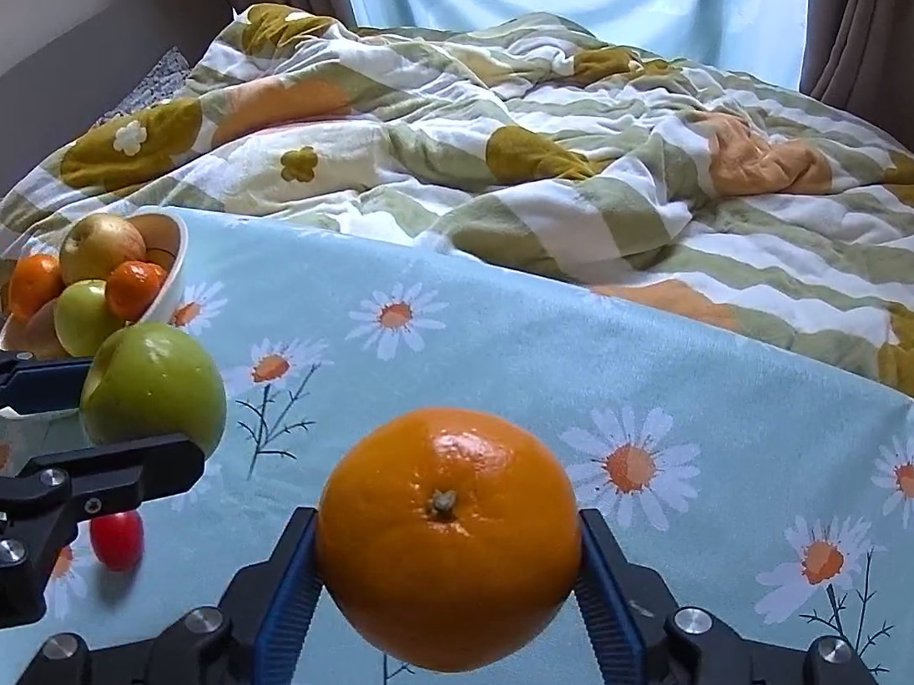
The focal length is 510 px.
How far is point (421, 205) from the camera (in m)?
0.636
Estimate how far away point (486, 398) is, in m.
0.239
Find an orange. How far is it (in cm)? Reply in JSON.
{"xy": [446, 536], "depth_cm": 8.8}
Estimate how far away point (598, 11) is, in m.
1.030
